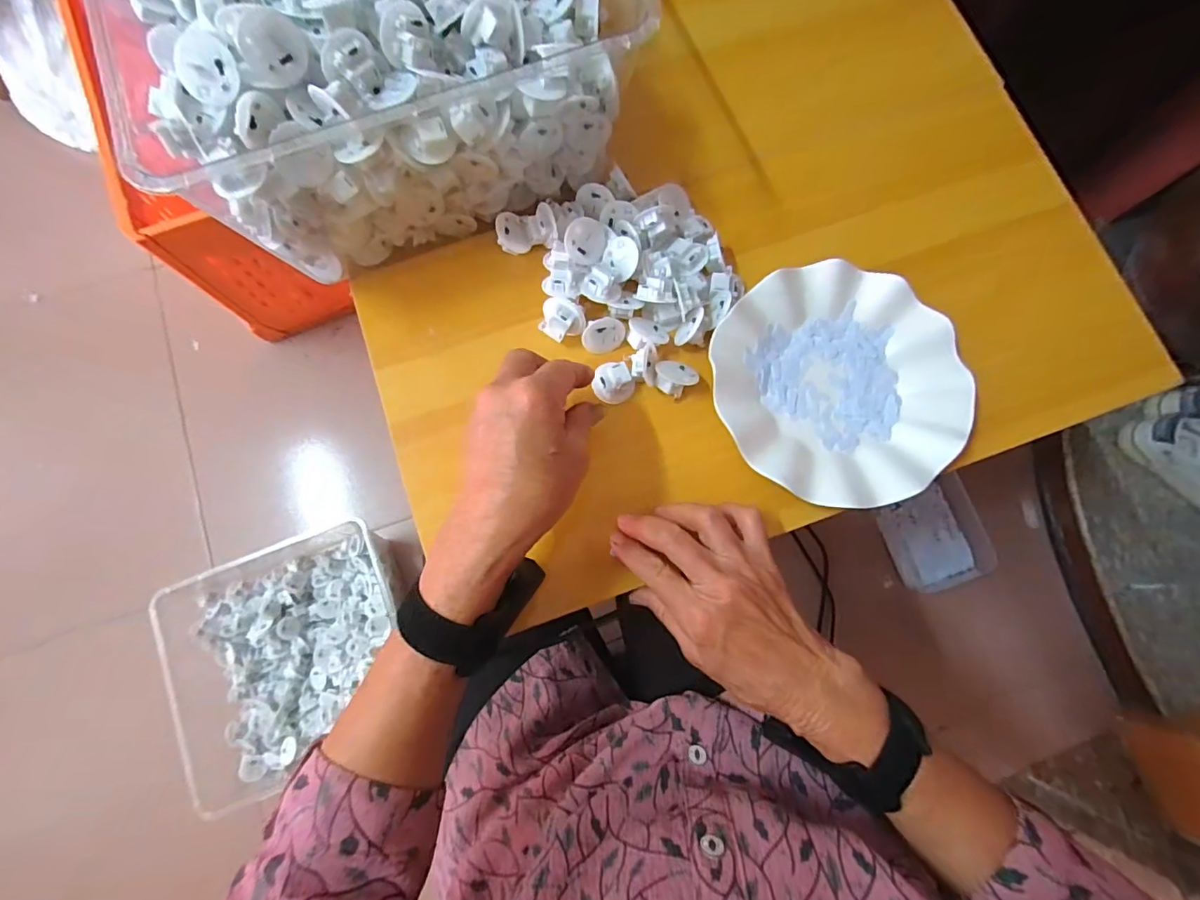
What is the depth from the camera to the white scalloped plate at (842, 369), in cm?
38.9
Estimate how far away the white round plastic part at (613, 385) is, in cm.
39.1
